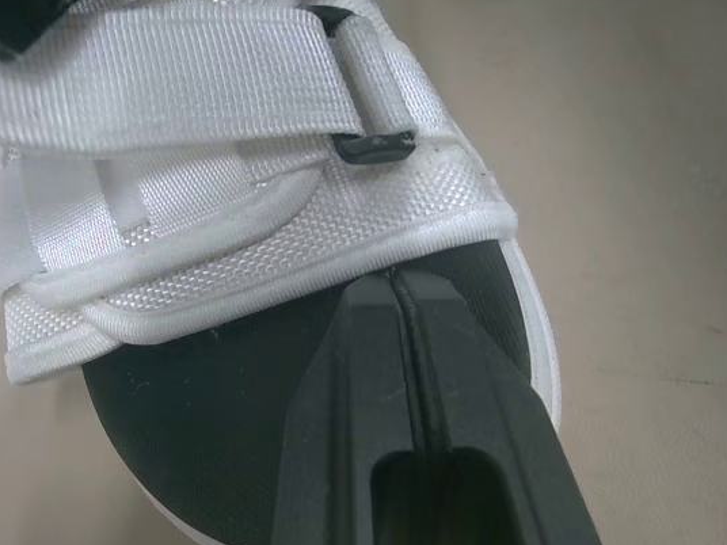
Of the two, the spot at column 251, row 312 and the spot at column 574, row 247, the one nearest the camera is the spot at column 251, row 312.
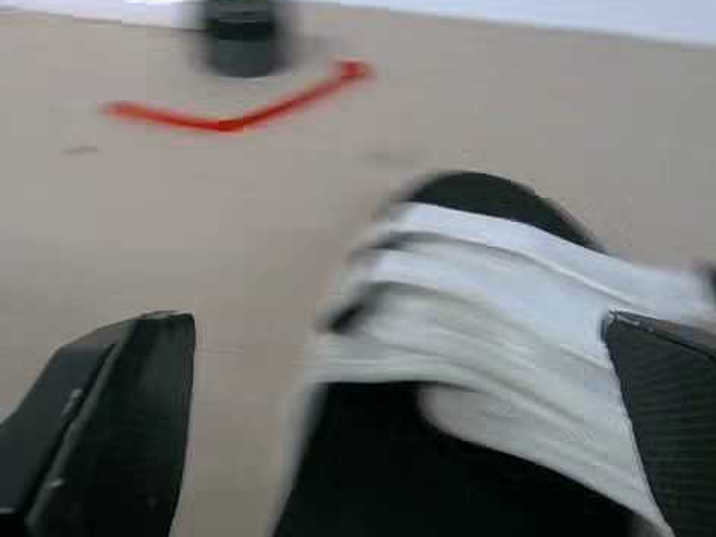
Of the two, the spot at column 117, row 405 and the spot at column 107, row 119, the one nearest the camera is the spot at column 117, row 405.
